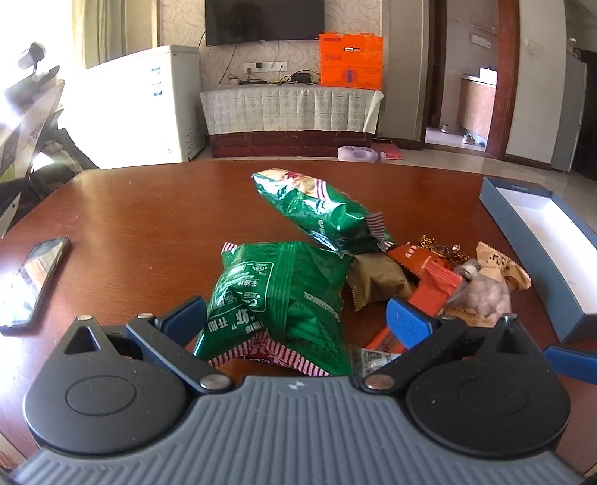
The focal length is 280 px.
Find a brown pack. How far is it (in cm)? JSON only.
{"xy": [377, 280], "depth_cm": 21.5}
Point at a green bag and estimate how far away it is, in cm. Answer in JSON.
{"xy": [276, 295], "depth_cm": 14.9}
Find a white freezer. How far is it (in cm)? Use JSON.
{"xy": [149, 105], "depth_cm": 151.2}
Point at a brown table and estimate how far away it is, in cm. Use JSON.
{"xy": [142, 220], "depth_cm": 34.4}
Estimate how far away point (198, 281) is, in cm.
25.0
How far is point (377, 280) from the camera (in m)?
0.215
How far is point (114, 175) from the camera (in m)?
0.507
